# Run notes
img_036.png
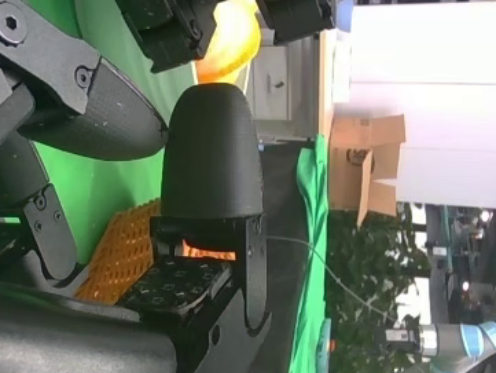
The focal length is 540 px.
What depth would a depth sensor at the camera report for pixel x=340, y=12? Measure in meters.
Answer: 2.19 m
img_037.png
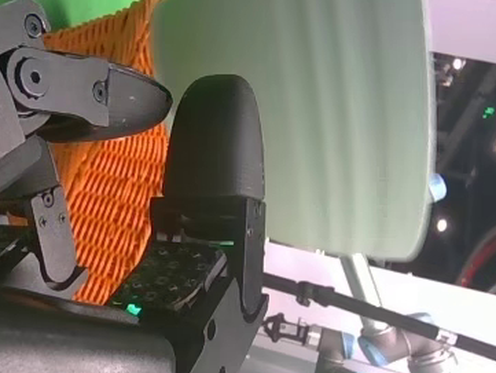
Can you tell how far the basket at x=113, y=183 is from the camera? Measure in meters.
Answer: 0.47 m
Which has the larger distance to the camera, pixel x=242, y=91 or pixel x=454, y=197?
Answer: Pixel x=454, y=197
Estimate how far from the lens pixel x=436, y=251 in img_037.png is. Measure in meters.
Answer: 5.26 m
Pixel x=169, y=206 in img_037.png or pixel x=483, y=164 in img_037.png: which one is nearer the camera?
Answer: Pixel x=169, y=206 in img_037.png
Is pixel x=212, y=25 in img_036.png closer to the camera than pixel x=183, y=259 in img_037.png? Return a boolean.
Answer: False
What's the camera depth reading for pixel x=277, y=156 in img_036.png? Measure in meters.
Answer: 1.37 m
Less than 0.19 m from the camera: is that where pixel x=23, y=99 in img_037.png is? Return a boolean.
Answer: True
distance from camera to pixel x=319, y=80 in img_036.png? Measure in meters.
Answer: 2.06 m
